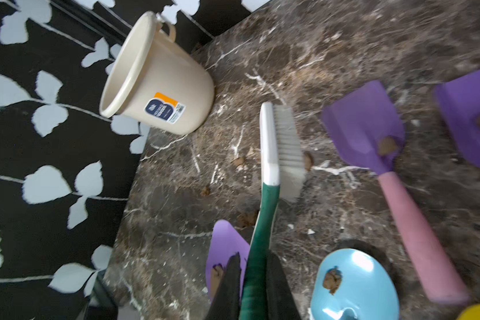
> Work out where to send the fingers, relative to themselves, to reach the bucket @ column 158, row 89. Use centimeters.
17.9 cm left, 2.1 cm up and 31.6 cm forward in the hand's frame.
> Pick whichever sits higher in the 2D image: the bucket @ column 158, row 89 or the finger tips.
In the 2D image, the bucket @ column 158, row 89 appears higher than the finger tips.
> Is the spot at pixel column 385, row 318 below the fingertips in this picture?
Yes.
